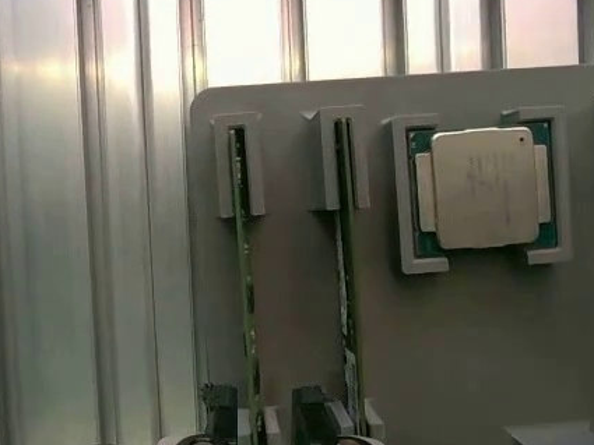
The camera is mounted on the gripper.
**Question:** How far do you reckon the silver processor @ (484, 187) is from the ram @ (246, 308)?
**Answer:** The distance is about 0.096 m.

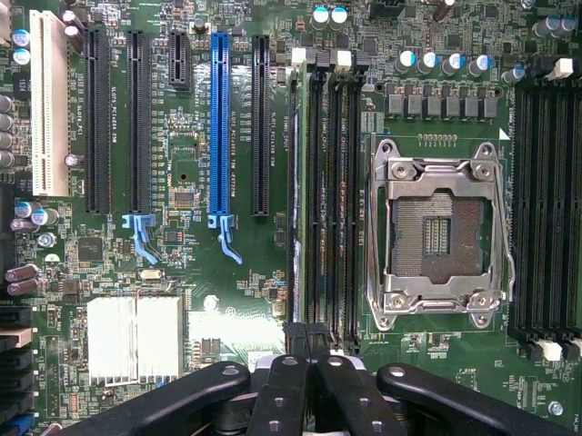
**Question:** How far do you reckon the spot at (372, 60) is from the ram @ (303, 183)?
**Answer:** The distance is about 0.077 m.

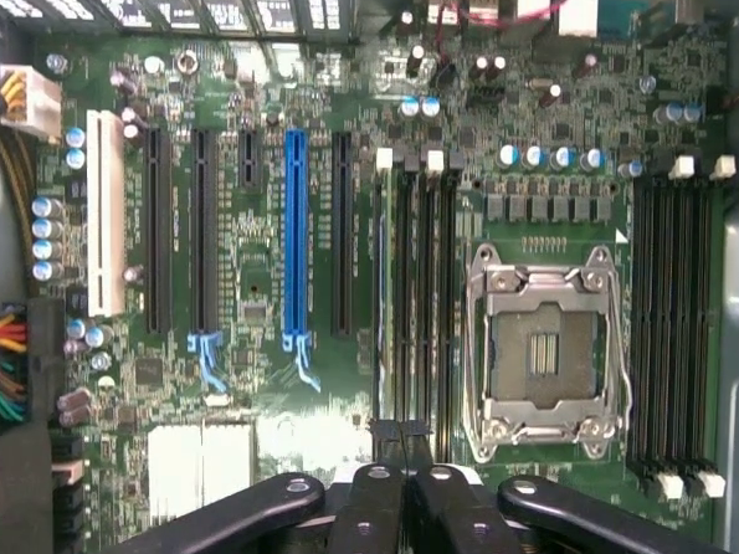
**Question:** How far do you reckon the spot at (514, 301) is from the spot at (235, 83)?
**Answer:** The distance is about 0.160 m.

